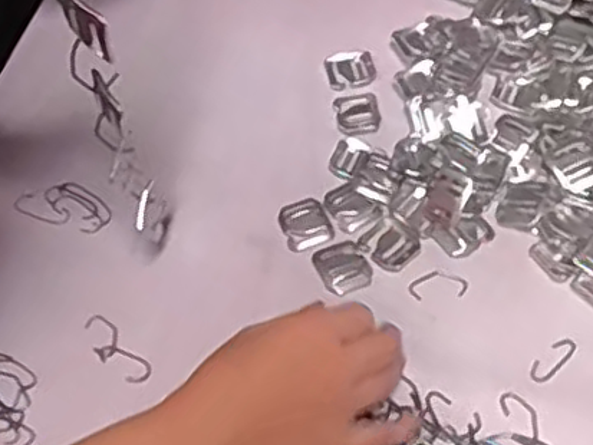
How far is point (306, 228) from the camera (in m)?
0.56
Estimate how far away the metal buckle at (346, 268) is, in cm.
54.0
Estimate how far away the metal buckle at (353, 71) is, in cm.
63.1
